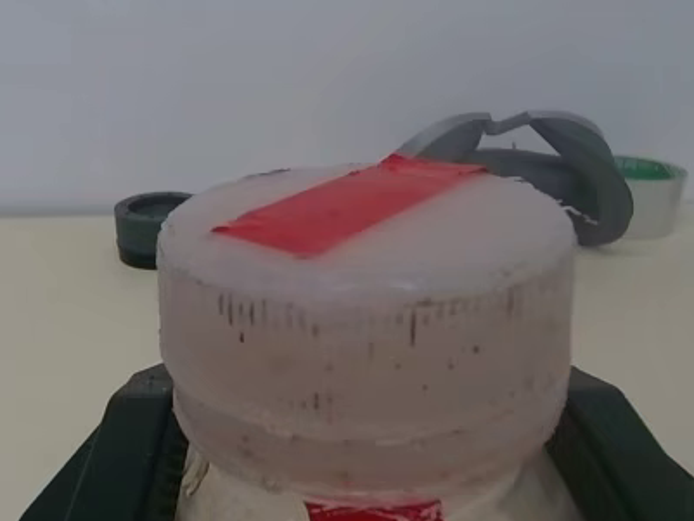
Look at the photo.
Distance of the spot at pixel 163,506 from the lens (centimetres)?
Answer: 6.2 centimetres
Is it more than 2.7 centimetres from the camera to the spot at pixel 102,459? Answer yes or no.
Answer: yes
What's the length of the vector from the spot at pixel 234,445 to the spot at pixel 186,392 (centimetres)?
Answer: 0.7 centimetres
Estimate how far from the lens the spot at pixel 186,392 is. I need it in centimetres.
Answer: 6.3 centimetres
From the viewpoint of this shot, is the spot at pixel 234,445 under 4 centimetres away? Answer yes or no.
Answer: no
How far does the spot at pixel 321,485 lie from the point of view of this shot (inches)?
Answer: 2.4 inches
